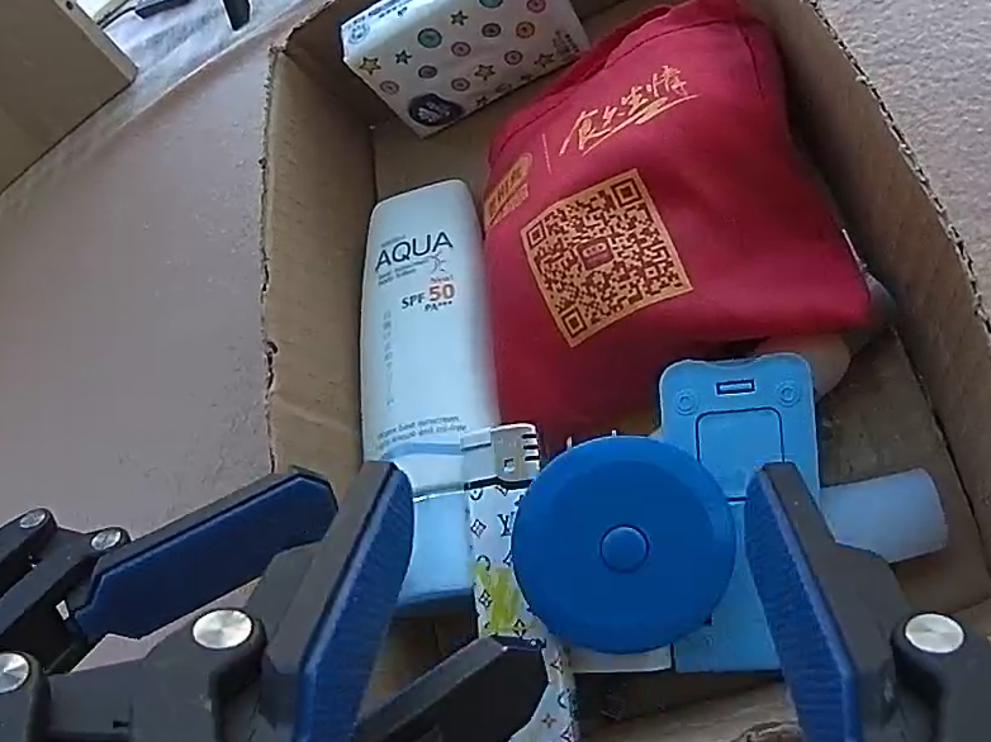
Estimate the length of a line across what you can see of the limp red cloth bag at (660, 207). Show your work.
True size ≈ 8.8 cm
Opposite edges: (488, 274), (796, 156)
Apparent size = √((796 - 488)² + (274 - 156)²) = 330 px
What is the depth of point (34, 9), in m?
0.410
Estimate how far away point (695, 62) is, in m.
0.203
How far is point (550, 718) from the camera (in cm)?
15.9
